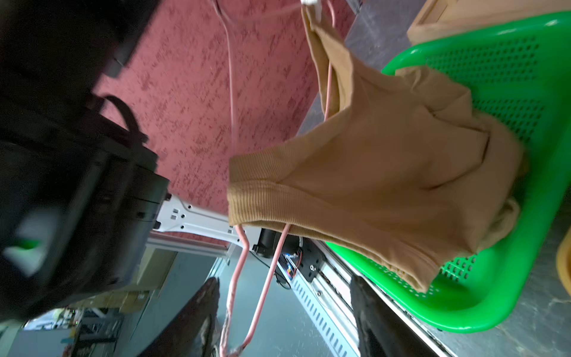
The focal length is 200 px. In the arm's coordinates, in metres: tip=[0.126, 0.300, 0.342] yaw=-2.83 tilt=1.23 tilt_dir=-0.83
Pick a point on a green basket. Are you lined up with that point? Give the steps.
Green basket: at (463, 318)
Going straight down, the gripper lands at: (445, 303)
Error right in the image ~ 0.016 m
Error up in the image ~ -0.013 m
Image right, in the arm's axes = (cos(yaw), sin(yaw)) = (cos(-2.83), sin(-2.83)) = (-0.952, -0.307)
Image up, in the arm's axes = (-sin(yaw), cos(yaw)) = (0.307, -0.952)
Move = error right * image right + error up * image up = 0.016 * (-0.952, -0.307) + (-0.013) * (0.307, -0.952) = (-0.019, 0.007) m
Goal = tip + move = (0.126, 0.300) + (-0.019, 0.007) = (0.107, 0.307) m
Length of the move = sqrt((-0.019)**2 + 0.007**2) = 0.02025 m
Lined up (within 0.02 m)? 0.02025 >= 0.02, so no
